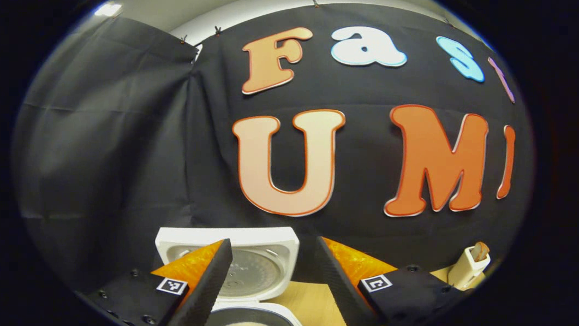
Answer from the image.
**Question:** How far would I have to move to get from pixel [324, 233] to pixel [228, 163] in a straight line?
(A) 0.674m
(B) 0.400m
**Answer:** (B)

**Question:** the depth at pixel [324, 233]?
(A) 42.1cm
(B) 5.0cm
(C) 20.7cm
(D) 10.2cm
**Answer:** (A)

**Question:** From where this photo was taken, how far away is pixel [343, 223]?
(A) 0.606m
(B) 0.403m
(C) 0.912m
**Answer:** (B)

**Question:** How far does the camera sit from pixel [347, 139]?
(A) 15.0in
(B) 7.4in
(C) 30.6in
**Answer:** (A)

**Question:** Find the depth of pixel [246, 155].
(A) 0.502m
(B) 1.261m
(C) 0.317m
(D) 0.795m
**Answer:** (A)

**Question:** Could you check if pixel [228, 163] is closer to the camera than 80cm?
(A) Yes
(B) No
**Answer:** (A)

